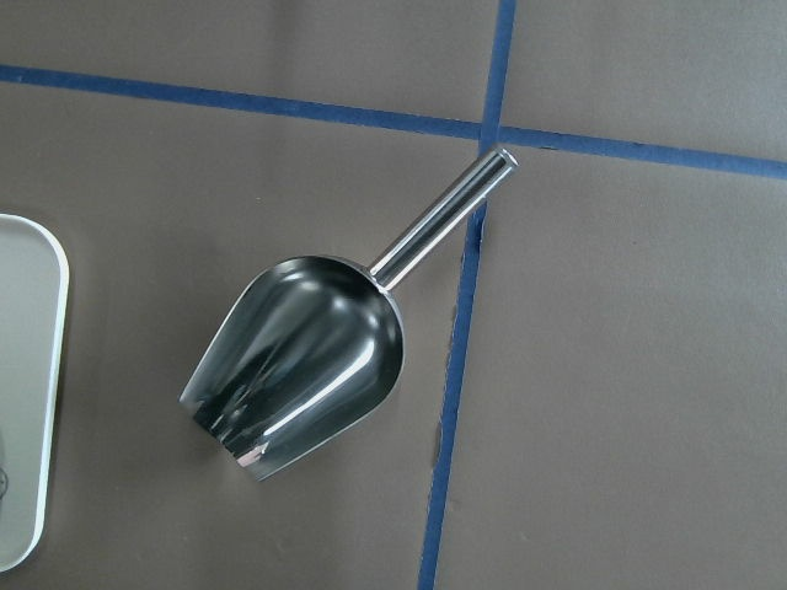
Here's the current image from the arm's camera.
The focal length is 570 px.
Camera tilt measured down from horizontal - 86 degrees
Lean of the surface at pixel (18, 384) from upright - 88 degrees
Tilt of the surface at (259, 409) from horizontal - 13 degrees
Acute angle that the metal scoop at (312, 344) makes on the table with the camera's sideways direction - 42 degrees
